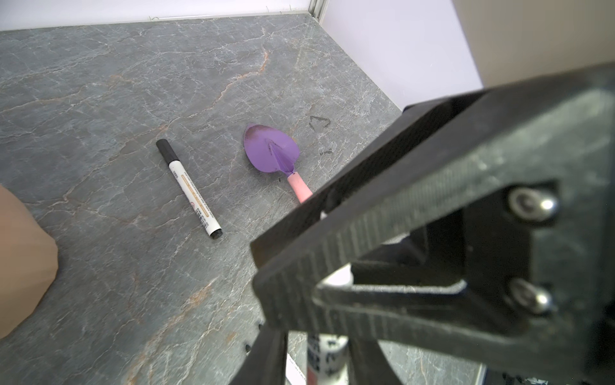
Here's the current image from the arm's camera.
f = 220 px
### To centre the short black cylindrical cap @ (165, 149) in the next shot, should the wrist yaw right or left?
left

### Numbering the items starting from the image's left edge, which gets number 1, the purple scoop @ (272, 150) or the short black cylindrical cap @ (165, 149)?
the short black cylindrical cap

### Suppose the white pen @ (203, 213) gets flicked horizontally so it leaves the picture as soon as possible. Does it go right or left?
left

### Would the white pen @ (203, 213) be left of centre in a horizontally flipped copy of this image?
no

